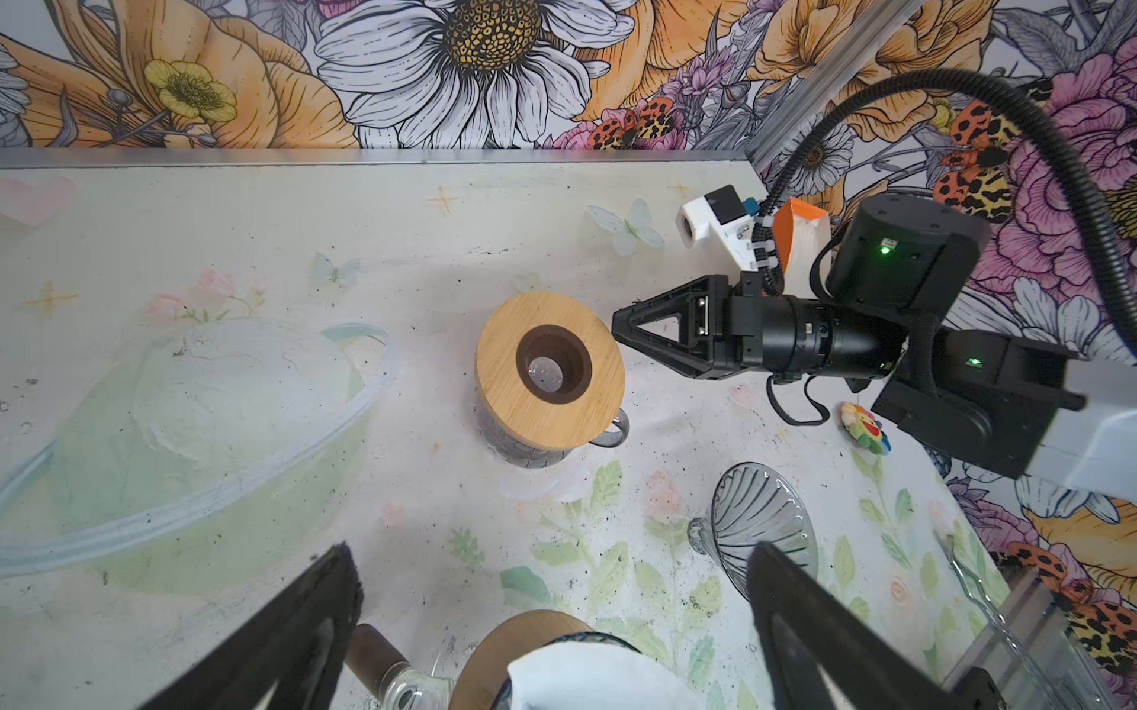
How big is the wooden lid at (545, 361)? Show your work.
Actual size ~ 11.8 cm
Opposite edges: (519, 296), (580, 445)
Apparent size = sqrt((580 - 519)**2 + (445 - 296)**2) = 161 px
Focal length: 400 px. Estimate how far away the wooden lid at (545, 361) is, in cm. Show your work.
Distance = focal length * actual size / apparent size = 400 * 11.8 / 161 = 29.3 cm
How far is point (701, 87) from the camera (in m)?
0.601
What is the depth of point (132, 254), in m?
0.337
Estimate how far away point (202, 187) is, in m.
0.379
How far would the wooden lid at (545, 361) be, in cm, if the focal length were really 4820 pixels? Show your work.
Distance = focal length * actual size / apparent size = 4820 * 11.8 / 161 = 353.3 cm
